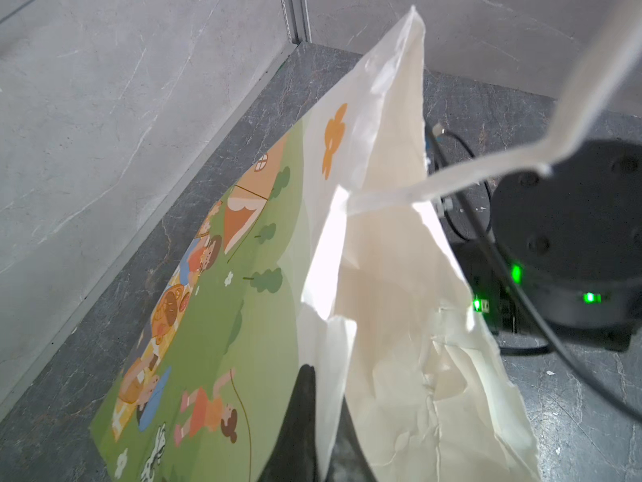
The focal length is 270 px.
> I'm trying to figure out how much farther back the surface at [180, 33] is than the surface at [571, 379]. Any idea (centimeters)?
8.3
> I'm trying to figure out how much farther back the surface at [135, 273] is than the surface at [35, 168]. Any idea (centimeters)?
8.8
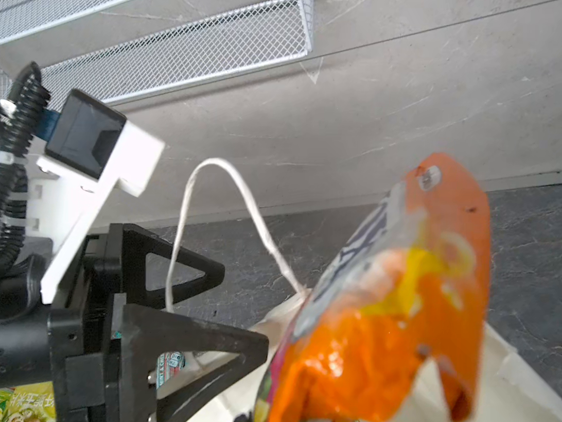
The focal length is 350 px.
> I'm trying to figure out how much farther back the surface at [231, 32] is than the surface at [115, 116]. Any idea (centimeters)?
22.0
